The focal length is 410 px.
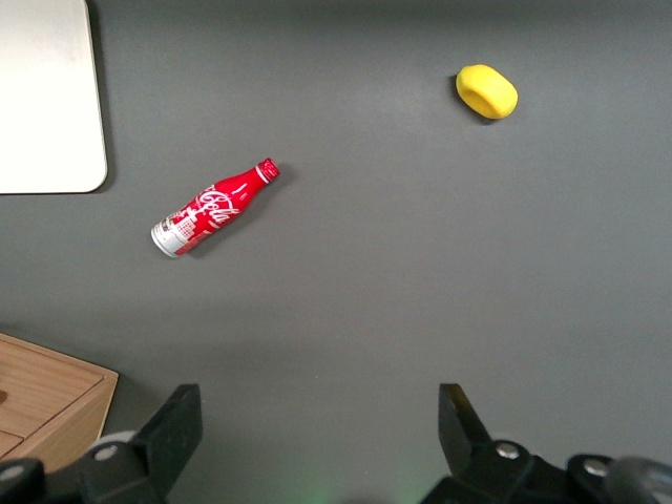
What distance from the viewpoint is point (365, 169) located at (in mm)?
570

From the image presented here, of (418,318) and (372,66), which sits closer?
(372,66)

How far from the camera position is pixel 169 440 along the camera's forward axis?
116 millimetres

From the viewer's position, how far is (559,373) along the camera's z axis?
624 mm

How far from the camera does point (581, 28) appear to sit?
0.545 meters

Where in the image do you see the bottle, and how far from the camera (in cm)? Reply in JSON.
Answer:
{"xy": [215, 208], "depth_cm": 52.0}

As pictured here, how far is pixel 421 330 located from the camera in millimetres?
608

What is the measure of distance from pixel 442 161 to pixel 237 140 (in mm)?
288

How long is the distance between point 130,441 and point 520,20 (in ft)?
2.106

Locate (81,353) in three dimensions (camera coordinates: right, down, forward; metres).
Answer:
(-0.389, 0.151, 0.601)

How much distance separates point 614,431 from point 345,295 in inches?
19.22

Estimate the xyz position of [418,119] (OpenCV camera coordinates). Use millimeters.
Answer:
(108, -185, 560)

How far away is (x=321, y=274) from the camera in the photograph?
592 millimetres

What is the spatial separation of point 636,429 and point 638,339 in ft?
0.503

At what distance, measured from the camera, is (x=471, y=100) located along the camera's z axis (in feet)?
1.748

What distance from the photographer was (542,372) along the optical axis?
62.3cm

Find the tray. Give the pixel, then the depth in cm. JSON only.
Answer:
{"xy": [42, 95], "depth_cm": 54.5}

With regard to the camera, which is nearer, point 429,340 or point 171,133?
point 171,133
